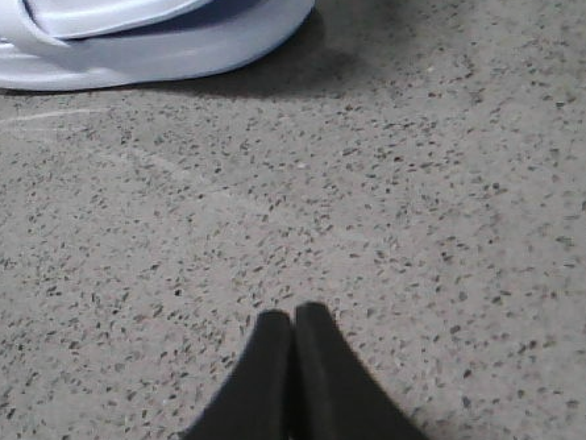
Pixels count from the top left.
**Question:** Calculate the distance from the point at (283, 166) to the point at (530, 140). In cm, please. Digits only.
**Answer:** 8.6

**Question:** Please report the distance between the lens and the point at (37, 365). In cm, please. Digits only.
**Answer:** 21.3

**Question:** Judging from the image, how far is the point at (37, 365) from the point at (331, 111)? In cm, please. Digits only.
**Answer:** 13.7

